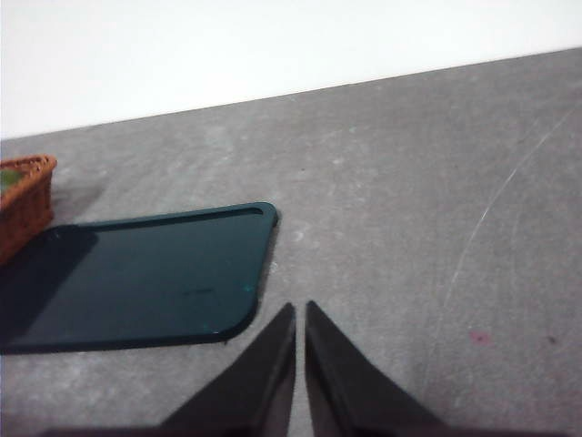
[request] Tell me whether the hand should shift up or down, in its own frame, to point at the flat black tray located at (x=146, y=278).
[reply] Down.
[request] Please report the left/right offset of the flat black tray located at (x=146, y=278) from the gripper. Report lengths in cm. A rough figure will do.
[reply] 13 cm left.
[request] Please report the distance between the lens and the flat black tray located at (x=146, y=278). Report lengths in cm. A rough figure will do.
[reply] 35 cm.
